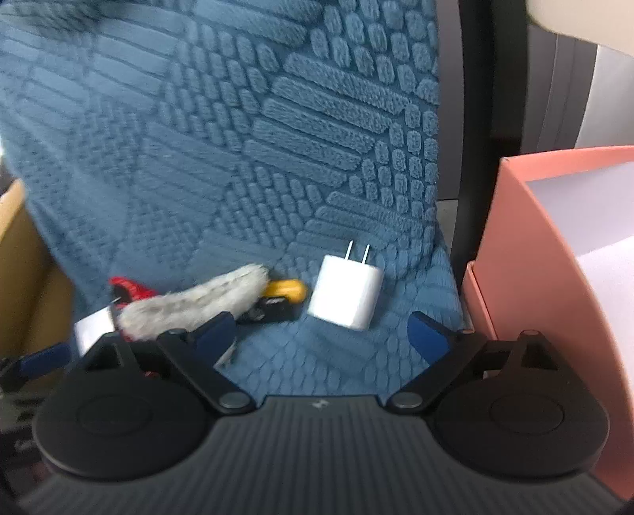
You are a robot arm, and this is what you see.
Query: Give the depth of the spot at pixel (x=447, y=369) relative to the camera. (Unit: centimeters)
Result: Close to 7.0 centimeters.
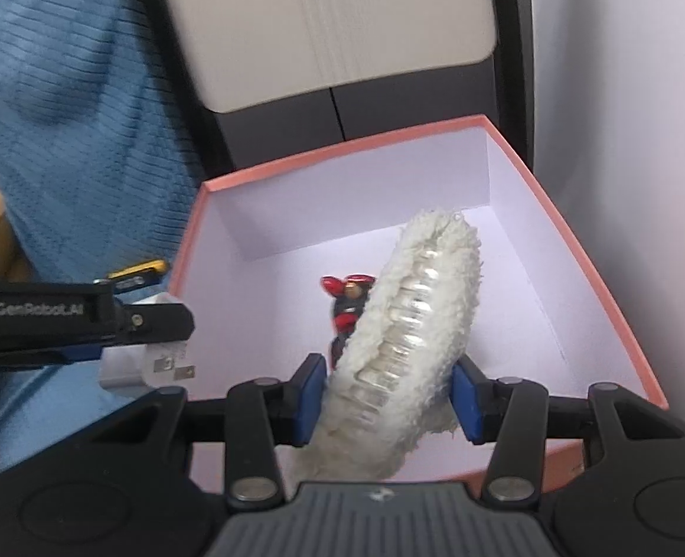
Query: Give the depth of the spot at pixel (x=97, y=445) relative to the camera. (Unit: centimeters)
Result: Close to 6.6 centimeters.
